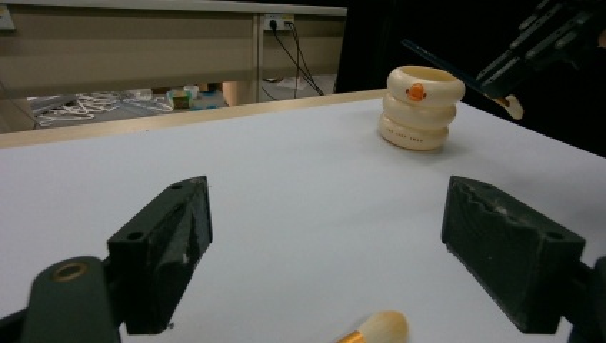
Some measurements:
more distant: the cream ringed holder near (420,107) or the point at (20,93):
the point at (20,93)
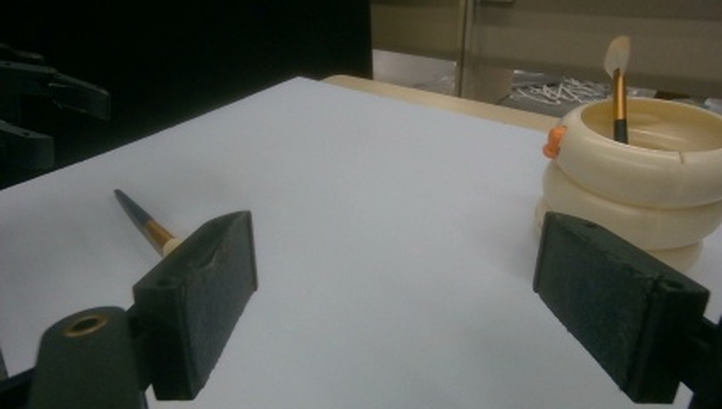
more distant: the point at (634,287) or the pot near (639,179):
the pot near (639,179)
